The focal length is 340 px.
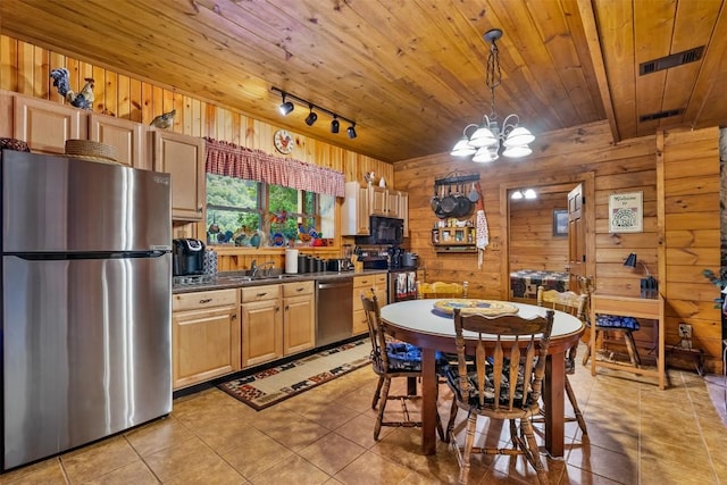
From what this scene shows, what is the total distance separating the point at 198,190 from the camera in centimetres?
303

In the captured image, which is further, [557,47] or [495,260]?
[495,260]

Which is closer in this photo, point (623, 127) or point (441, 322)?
point (441, 322)

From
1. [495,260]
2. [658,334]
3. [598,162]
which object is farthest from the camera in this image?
[495,260]

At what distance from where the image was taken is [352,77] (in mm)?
2959

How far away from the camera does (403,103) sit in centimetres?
351

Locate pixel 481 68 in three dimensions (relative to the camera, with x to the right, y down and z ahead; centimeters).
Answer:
(96, -142, 278)

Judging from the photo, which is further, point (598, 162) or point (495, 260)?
point (495, 260)

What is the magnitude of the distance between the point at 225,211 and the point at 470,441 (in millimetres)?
3172

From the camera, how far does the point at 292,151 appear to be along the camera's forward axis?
4.28 metres

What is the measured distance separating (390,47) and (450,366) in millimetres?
2267

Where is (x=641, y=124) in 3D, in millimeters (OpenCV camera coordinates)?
(2732, -1162, 3352)

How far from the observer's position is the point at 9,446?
181 cm

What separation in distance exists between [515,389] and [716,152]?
325cm

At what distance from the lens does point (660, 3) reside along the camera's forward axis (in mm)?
1704

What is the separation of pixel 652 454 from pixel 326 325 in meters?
2.81

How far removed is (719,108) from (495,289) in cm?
283

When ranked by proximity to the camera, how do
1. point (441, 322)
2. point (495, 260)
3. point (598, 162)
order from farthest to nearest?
1. point (495, 260)
2. point (598, 162)
3. point (441, 322)

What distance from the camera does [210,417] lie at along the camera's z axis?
239cm

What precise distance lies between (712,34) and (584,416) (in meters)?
2.49

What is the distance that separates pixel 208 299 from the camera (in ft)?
9.13

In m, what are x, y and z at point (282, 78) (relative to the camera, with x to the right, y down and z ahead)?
(-0.71, -1.43, 2.98)

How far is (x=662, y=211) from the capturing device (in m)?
3.33
